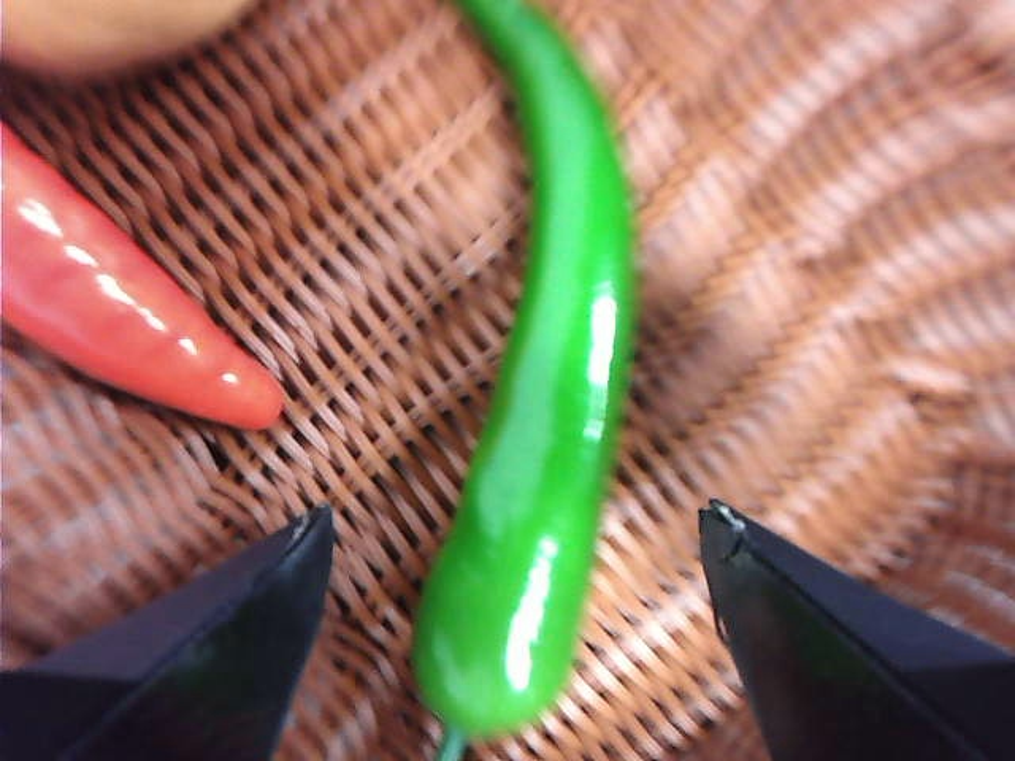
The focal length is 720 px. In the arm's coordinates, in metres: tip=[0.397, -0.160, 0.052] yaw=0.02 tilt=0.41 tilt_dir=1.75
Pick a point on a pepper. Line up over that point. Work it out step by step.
Pepper: pixel (540, 413)
Going straight down, the gripper lands at: (521, 522)
Error right in the image ≈ 0.003 m
Error up in the image ≈ 0.021 m
Image right, in the arm's axes = (cos(yaw), sin(yaw)) = (cos(0.02), sin(0.02)) = (1.000, 0.020)
Image up, in the arm's axes = (-sin(yaw), cos(yaw)) = (-0.020, 1.000)
Move = error right × image right + error up × image up = 0.003 × (1.000, 0.020) + 0.021 × (-0.020, 1.000) = (0.003, 0.021) m
New position = tip + move = (0.397, -0.160) + (0.003, 0.021) = (0.400, -0.139) m
Length of the move = √(0.003² + 0.021²) = 0.021 m
Lined up already (within 0.02 m)? 0.021 ≥ 0.02, so no
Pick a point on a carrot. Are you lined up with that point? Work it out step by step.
Carrot: pixel (110, 302)
Going straight down, the gripper lands at: (521, 522)
Error right in the image ≈ -0.082 m
Error up in the image ≈ 0.045 m
Image right, in the arm's axes = (cos(yaw), sin(yaw)) = (cos(0.02), sin(0.02)) = (1.000, 0.020)
Image up, in the arm's axes = (-sin(yaw), cos(yaw)) = (-0.020, 1.000)
Move = error right × image right + error up × image up = -0.082 × (1.000, 0.020) + 0.045 × (-0.020, 1.000) = (-0.083, 0.043) m
New position = tip + move = (0.397, -0.160) + (-0.083, 0.043) = (0.314, -0.117) m
Length of the move = √((-0.083)² + 0.043²) = 0.093 m
Lined up (within 0.02 m)? 0.093 ≥ 0.02, so no
